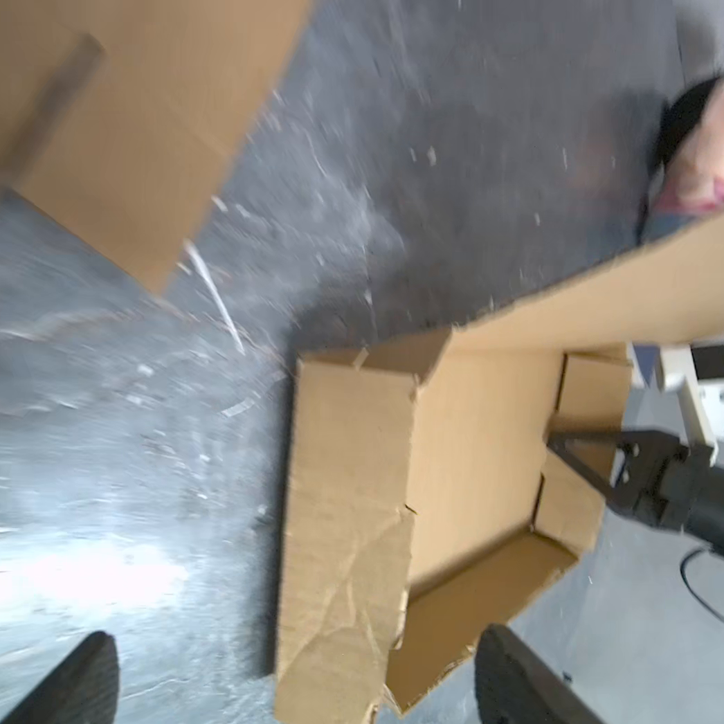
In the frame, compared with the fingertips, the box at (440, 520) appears higher.
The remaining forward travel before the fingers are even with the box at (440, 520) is 18.3 cm.
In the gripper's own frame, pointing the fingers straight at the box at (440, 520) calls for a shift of 9.9 cm to the right and 12.4 cm down.
